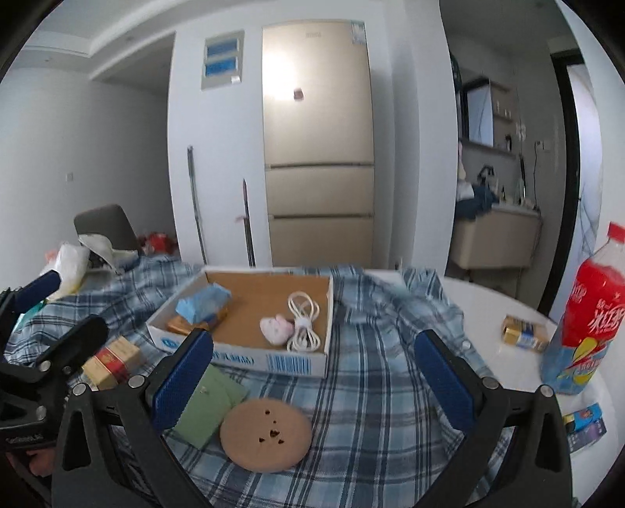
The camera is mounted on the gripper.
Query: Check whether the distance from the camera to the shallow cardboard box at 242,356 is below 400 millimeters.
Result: yep
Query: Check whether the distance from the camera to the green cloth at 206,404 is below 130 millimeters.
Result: nope
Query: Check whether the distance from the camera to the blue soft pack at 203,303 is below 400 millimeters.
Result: yep
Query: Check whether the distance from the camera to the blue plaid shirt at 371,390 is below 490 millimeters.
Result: yep
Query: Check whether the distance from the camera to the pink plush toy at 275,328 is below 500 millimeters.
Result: yep
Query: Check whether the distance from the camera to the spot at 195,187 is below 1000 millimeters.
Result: nope
